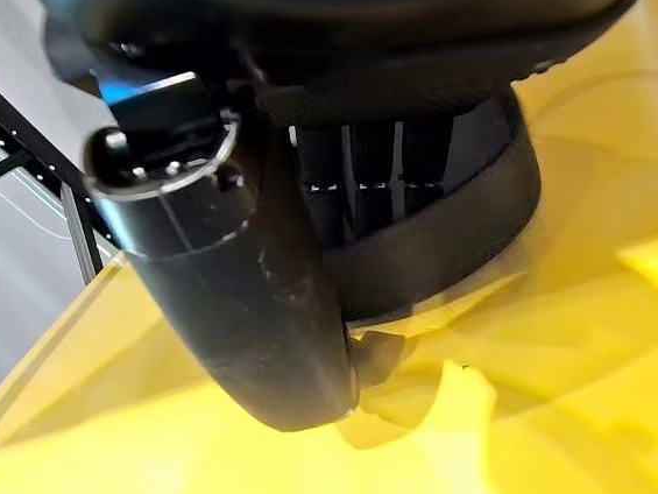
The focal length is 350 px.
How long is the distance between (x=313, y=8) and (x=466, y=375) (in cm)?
10.0

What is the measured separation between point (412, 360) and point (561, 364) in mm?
42

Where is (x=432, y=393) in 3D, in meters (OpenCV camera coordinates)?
(0.031, 0.044, 0.106)

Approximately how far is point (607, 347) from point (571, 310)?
0.047 ft

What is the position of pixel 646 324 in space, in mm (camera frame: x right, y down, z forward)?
(83, 20, 90)

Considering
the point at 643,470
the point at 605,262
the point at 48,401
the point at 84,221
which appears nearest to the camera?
the point at 643,470

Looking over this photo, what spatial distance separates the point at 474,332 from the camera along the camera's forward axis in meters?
0.113

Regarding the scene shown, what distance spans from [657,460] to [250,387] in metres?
0.084

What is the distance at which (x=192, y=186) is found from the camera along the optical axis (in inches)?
1.85

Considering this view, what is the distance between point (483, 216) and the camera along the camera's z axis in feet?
0.397

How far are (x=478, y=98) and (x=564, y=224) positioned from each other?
0.287ft

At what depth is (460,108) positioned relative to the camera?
6.8 centimetres

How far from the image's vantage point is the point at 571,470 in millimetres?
77

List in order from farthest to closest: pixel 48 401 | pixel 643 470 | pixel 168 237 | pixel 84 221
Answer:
pixel 84 221 → pixel 48 401 → pixel 643 470 → pixel 168 237

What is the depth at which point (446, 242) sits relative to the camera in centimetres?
11.8

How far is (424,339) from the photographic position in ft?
0.394

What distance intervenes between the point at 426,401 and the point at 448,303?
1.44 inches

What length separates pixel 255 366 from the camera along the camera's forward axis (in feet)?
0.215

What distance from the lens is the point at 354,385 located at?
81mm

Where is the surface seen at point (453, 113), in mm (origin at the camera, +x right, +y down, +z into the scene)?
(25, -27, 70)

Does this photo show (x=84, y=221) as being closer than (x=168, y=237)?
No

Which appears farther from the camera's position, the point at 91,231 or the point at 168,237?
the point at 91,231

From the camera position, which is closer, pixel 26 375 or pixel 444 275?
pixel 444 275
